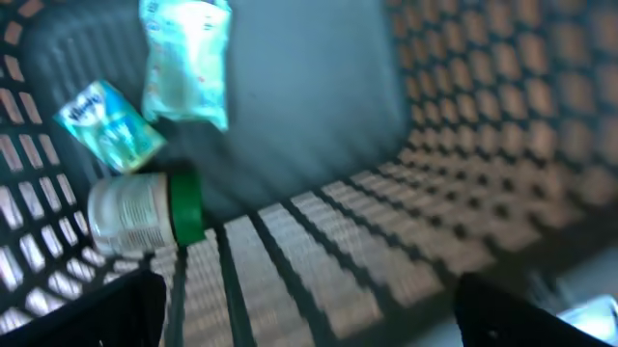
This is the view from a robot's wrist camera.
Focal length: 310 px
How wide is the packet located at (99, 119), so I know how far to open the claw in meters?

about 0.050 meters

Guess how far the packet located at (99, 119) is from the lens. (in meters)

about 0.263 meters

